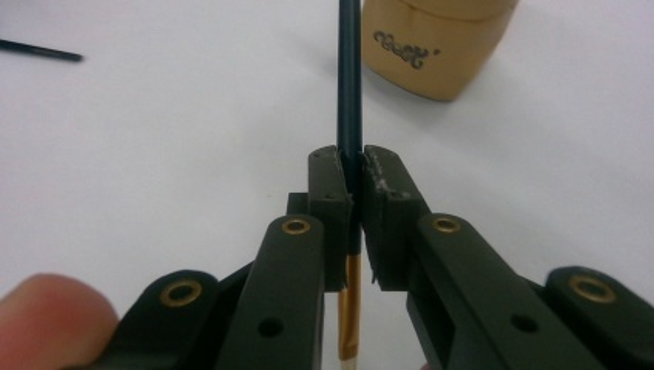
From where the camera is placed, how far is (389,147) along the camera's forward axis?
0.191m

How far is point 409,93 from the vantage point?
0.208 metres

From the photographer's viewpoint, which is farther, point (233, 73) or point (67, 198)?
point (233, 73)

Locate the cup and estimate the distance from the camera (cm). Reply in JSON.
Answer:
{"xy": [437, 47], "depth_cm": 16.7}

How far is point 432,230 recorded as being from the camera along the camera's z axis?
2.86 inches

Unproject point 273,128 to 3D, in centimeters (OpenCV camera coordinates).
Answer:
(-3.2, -3.4, 20.4)

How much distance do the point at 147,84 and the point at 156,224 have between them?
10.6cm

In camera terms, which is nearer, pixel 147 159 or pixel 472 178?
pixel 472 178

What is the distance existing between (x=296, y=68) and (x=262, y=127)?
0.050 metres

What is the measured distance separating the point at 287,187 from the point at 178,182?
2.54 inches

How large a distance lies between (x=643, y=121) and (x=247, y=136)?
225 millimetres

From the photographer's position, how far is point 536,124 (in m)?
0.191

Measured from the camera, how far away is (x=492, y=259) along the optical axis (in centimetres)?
6.4

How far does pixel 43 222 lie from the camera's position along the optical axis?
0.188 metres

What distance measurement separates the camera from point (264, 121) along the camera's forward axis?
20.7 centimetres

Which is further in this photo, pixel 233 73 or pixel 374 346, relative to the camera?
pixel 233 73

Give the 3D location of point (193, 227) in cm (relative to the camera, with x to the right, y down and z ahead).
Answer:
(-7.1, 2.3, 18.0)

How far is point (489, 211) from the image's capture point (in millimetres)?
170
